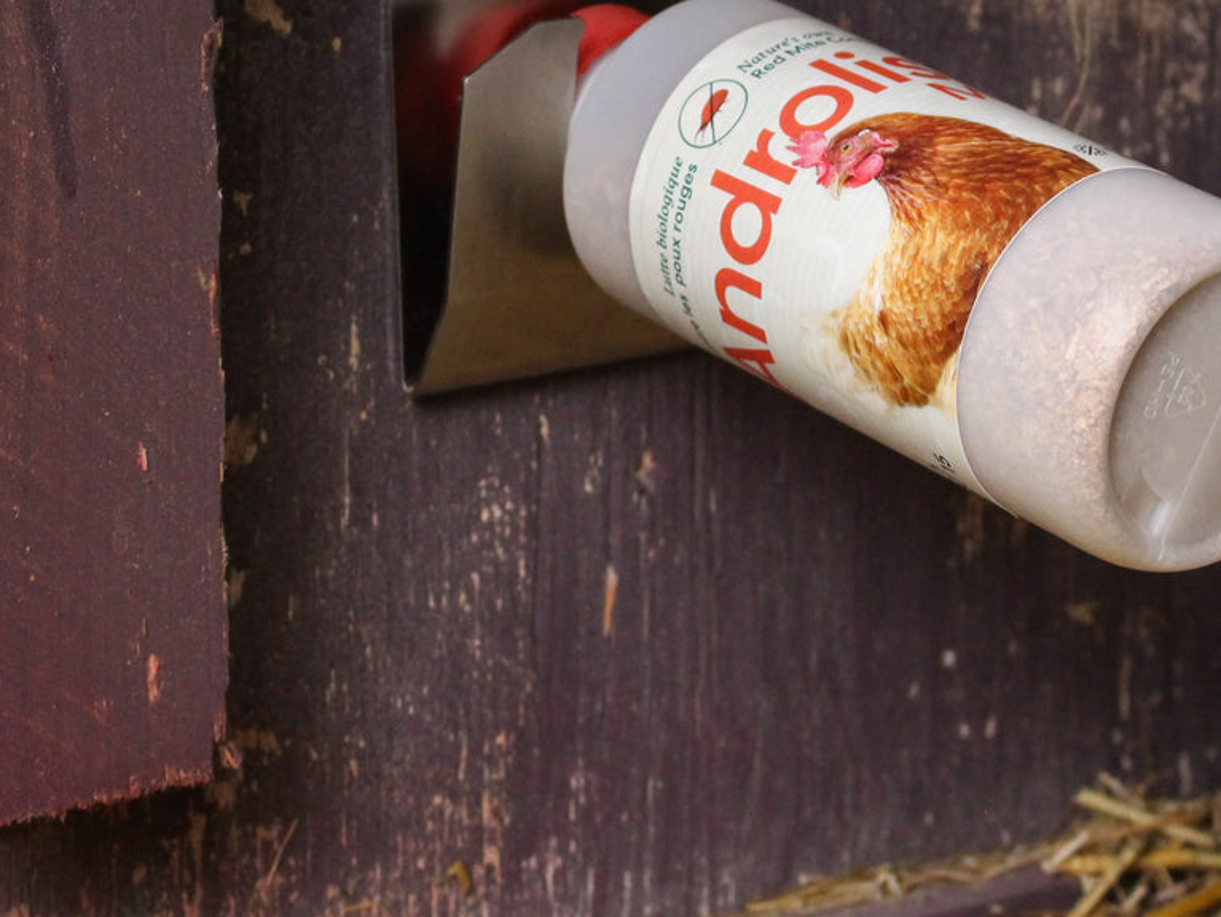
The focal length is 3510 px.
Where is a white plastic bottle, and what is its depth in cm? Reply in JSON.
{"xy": [955, 276], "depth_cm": 70.6}
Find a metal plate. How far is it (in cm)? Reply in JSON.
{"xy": [522, 107], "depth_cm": 80.2}
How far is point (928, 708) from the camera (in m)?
0.936
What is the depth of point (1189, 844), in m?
0.964
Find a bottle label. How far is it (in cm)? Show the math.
Position in the image: (840, 220)
Edges: (665, 104), (968, 311)
Size in the image = √((968 − 665)² + (311 − 104)²) = 367 px
Real size ≈ 7.7 cm
Depth = focal length × real size ÷ size in the image = 3510 × 7.7 ÷ 367 = 73.6 cm
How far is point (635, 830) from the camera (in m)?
0.895
